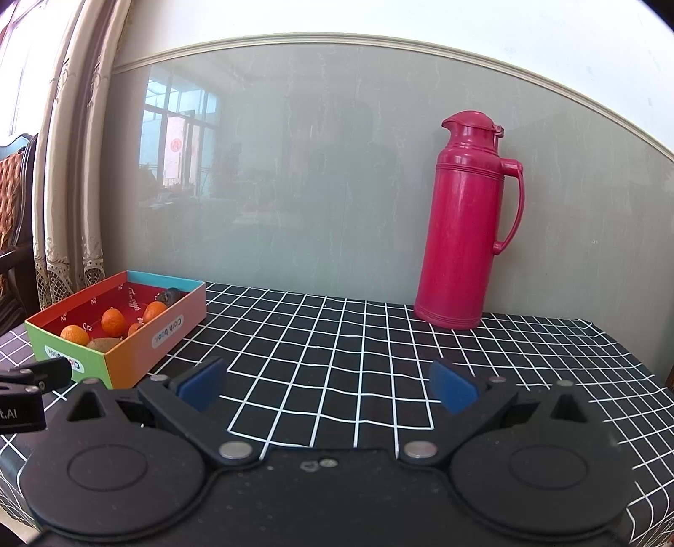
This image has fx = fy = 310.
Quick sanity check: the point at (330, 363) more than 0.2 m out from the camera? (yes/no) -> yes
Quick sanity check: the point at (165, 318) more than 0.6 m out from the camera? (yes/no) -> no
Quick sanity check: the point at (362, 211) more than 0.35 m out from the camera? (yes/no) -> yes
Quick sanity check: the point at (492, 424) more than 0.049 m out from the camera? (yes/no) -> yes
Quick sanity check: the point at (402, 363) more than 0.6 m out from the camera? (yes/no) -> no
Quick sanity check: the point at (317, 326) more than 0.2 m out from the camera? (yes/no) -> yes
